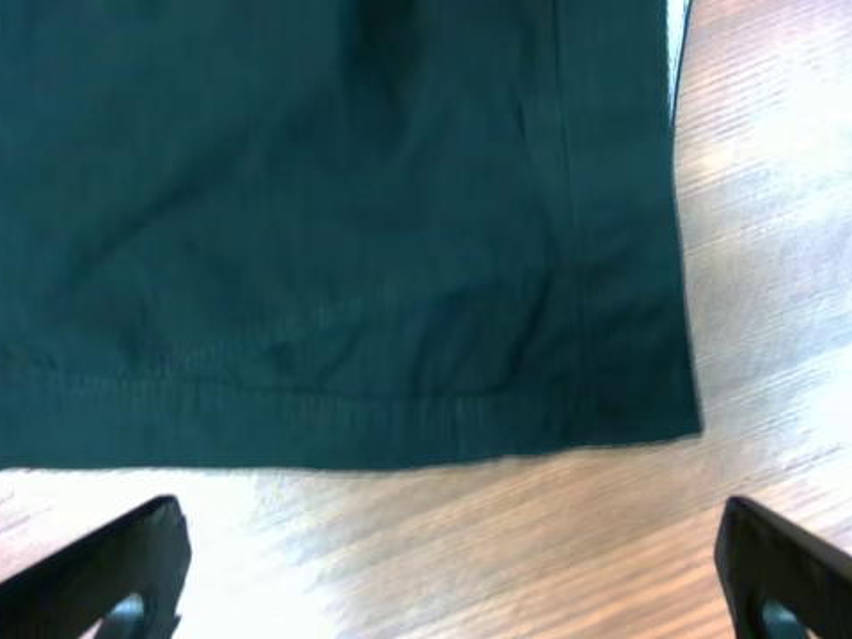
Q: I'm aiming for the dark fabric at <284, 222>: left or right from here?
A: left
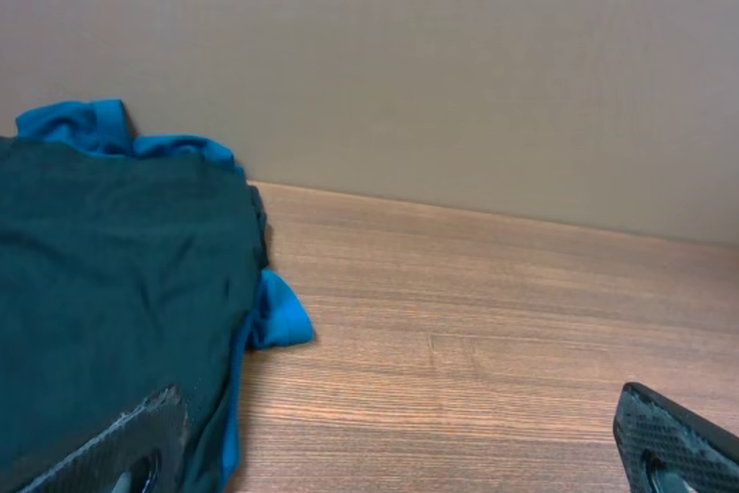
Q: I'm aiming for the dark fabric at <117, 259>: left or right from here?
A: left
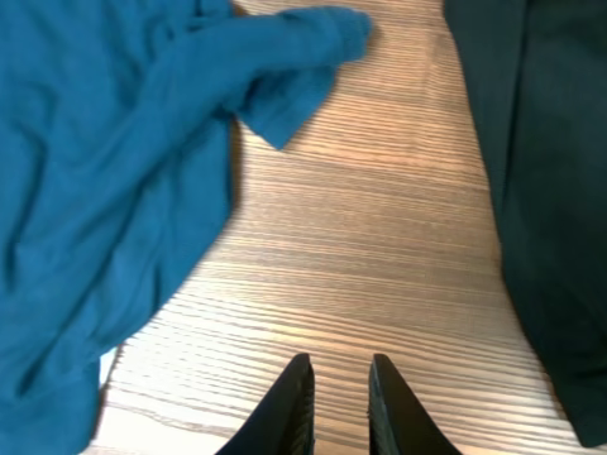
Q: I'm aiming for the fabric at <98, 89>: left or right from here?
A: left
